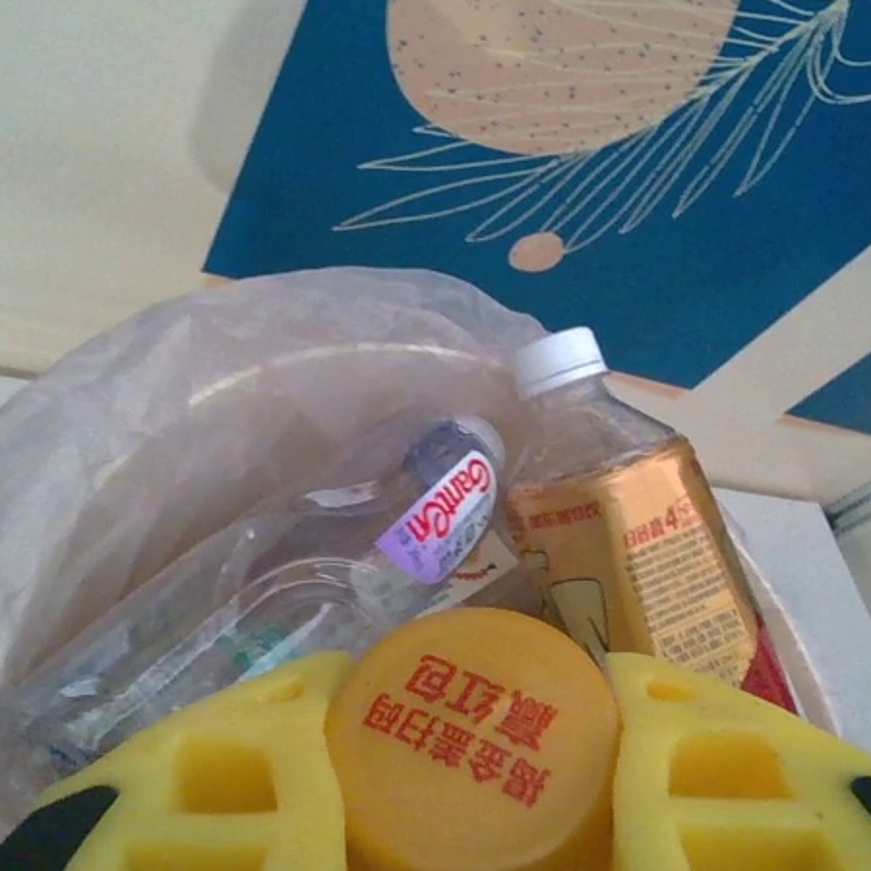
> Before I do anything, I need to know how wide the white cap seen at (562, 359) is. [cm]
My estimate is 1.6 cm.
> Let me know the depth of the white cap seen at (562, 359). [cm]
24.9 cm, roughly.
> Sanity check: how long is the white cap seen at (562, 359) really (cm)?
Somewhere around 2.9 cm.
